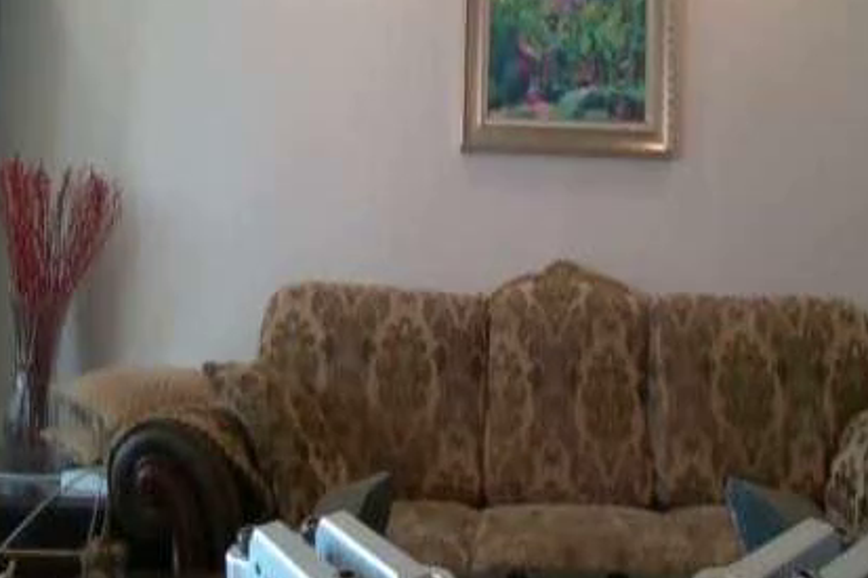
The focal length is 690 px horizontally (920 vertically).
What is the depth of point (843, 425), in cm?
216.1
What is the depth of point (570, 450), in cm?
214.0
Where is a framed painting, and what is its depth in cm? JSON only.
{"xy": [568, 26], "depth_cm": 262.4}
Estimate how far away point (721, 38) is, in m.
2.630
